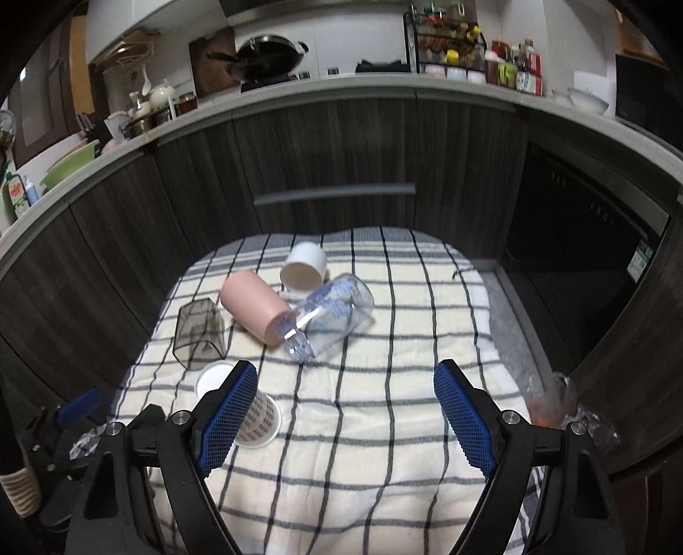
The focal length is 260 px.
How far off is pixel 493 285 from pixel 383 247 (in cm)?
82.5

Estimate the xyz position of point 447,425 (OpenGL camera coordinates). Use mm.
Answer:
(112, -147, -250)

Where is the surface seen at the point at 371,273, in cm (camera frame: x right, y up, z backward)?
(4.3, 3.4, -44.7)

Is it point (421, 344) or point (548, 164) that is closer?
point (421, 344)

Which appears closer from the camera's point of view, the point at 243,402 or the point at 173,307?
the point at 243,402

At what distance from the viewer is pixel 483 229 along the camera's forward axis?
93.9 centimetres

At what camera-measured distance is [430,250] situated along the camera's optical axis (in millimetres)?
478

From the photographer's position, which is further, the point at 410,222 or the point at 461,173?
the point at 410,222

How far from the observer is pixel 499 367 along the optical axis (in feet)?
0.961

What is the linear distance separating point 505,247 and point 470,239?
16.4 cm

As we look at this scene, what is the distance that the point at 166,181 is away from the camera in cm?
81.2

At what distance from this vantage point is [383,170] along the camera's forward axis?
2.672 feet

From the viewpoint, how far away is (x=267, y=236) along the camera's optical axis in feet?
1.874

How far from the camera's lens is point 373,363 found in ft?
1.064

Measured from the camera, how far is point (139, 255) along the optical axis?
0.729 metres

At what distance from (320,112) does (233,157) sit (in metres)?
0.342

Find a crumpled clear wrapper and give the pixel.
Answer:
(559, 401)

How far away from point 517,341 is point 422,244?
0.685 metres
